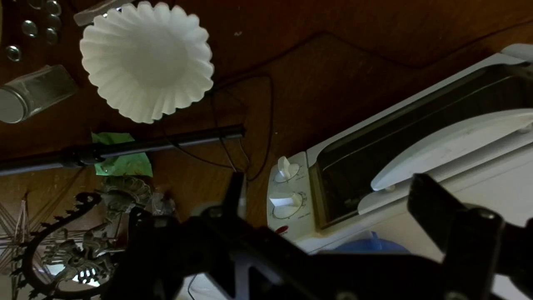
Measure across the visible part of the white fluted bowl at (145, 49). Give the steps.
Actual size: about 15.8 cm
Edges: (92, 83), (206, 31)
Size in pixels = sqrt((206 - 92)^2 + (83 - 31)^2) = 125 px
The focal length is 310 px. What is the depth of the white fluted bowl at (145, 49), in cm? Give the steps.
Distance from the camera = focal length * actual size / size in pixels = 310 * 15.8 / 125 = 39.2 cm
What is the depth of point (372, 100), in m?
0.451
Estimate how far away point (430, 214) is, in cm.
14.0
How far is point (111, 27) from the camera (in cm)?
36.0
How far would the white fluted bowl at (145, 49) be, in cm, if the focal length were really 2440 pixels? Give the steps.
Distance from the camera = focal length * actual size / size in pixels = 2440 * 15.8 / 125 = 308.4 cm
